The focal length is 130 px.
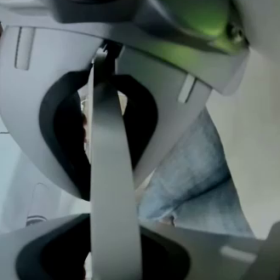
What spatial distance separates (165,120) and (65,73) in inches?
2.30

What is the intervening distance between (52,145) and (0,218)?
0.125 m

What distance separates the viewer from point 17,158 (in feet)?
0.374

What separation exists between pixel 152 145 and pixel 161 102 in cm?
2.9

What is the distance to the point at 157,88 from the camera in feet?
0.213

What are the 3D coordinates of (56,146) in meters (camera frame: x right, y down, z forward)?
(-0.049, 0.004, 0.066)

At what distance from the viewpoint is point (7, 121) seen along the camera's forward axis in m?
0.046

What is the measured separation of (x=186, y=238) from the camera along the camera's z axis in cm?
4.9

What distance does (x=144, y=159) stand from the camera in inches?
3.68

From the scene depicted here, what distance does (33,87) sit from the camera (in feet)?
0.144

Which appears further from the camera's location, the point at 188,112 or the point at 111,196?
the point at 188,112

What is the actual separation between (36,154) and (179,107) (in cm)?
9.3

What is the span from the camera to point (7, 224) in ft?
0.243

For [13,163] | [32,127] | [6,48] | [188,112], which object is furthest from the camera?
[13,163]

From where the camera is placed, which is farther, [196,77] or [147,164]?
[147,164]

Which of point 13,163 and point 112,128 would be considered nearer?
point 112,128

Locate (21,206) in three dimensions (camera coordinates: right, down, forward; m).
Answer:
(-0.148, 0.089, 0.107)

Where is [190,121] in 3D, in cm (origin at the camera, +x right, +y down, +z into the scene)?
(3.2, -1.1, 8.3)

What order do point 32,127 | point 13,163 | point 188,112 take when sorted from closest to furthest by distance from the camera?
point 32,127
point 188,112
point 13,163

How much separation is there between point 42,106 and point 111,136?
0.128ft

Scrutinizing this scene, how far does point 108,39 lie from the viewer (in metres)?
0.045

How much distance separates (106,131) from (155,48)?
4.6cm

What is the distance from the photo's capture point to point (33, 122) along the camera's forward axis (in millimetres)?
52
